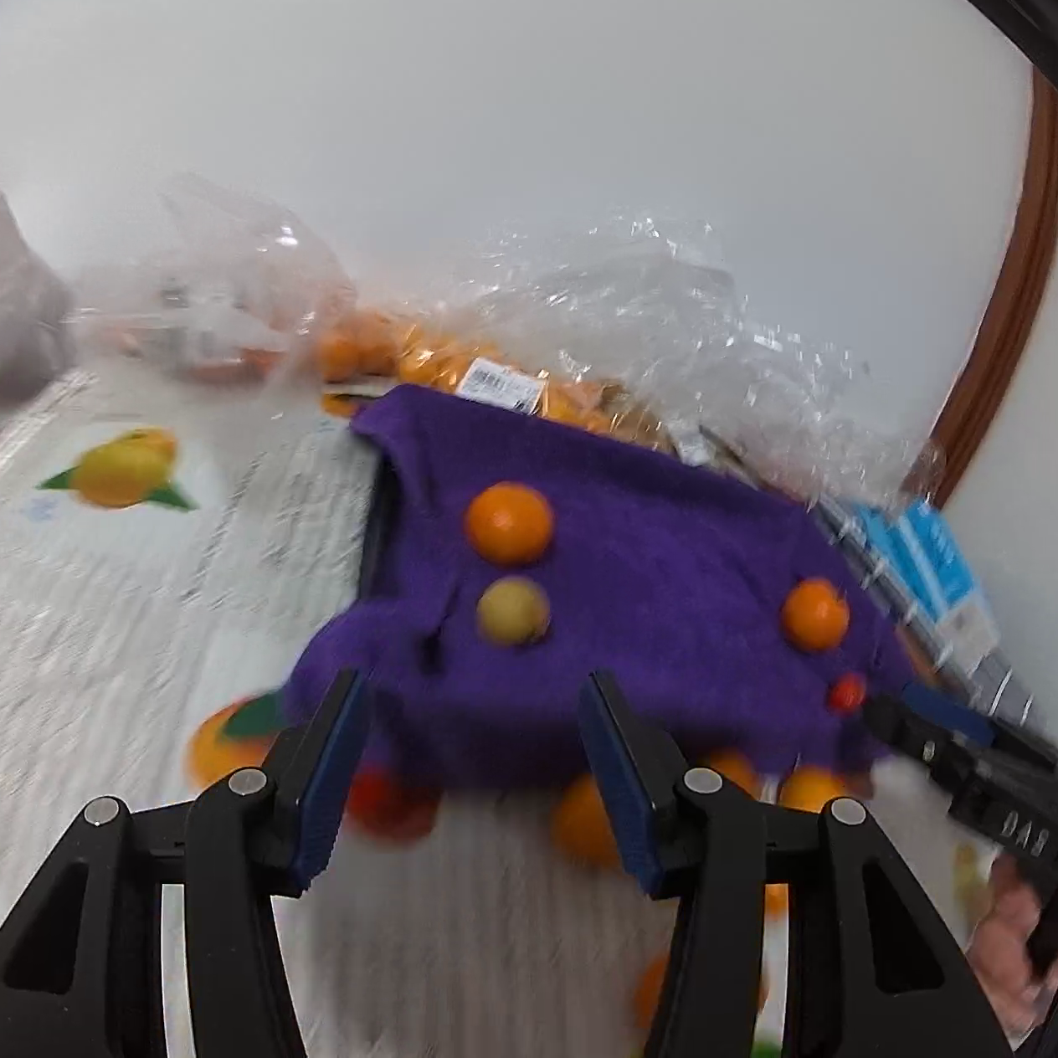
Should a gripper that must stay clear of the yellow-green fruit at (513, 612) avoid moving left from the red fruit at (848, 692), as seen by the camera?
Yes.
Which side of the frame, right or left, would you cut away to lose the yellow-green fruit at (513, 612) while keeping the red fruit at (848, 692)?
Left.
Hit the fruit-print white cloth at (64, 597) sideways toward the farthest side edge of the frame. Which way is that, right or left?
Right.
